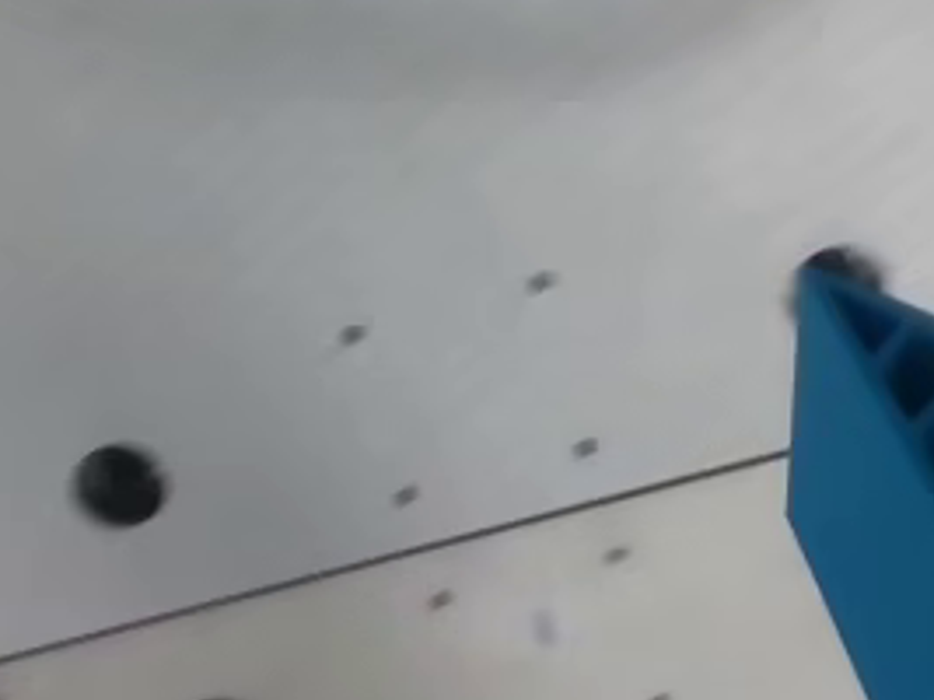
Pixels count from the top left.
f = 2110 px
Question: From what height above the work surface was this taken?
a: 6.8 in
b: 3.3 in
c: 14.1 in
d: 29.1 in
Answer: c

